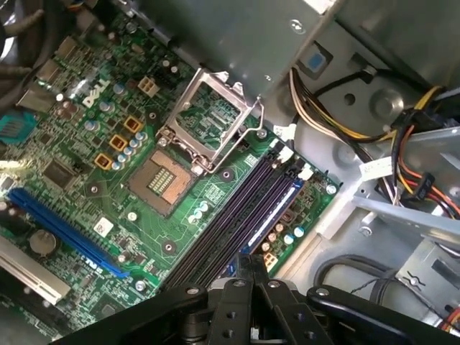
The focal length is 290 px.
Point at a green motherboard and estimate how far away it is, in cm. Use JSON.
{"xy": [88, 159], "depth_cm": 22.4}
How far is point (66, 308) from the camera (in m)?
0.225
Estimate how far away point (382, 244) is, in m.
0.245
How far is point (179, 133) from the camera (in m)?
0.218
